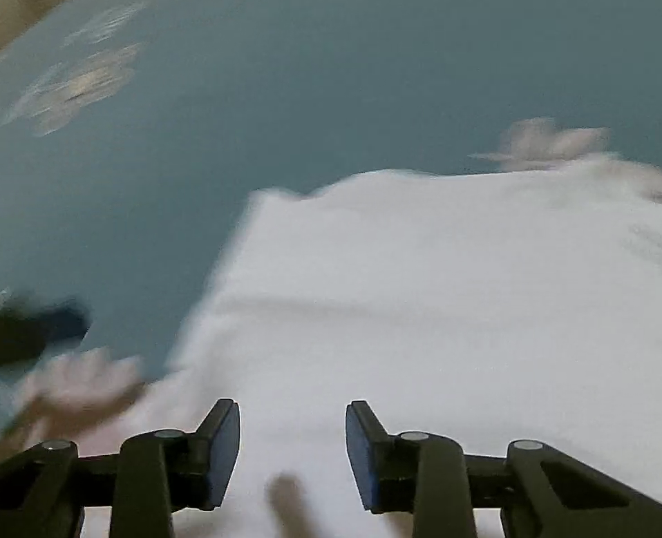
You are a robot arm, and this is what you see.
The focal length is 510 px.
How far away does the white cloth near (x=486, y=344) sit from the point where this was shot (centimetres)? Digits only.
19.9
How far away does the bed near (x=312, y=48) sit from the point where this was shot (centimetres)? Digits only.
40.9
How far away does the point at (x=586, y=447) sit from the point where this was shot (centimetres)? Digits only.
15.9
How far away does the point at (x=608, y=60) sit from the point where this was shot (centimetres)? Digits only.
29.9
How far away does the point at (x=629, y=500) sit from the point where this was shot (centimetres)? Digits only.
6.9
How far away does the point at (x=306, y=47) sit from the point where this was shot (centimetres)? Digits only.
41.3
